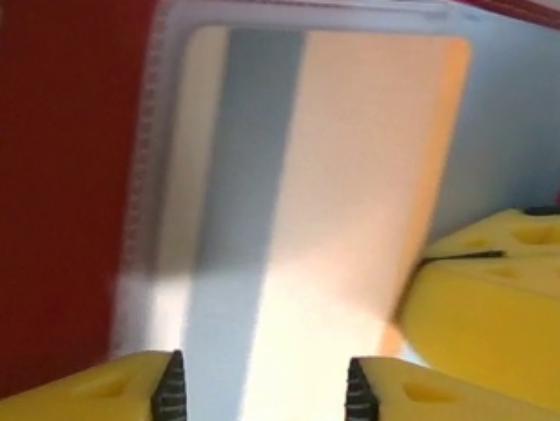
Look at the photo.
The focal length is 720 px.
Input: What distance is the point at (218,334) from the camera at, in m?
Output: Around 0.110 m
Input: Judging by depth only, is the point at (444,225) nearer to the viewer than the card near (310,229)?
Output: No
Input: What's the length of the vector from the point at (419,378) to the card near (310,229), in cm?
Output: Around 3.4 cm
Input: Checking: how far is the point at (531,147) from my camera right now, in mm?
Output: Around 155 mm
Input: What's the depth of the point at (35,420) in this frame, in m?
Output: Around 0.074 m
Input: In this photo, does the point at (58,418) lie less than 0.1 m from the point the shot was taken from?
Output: Yes
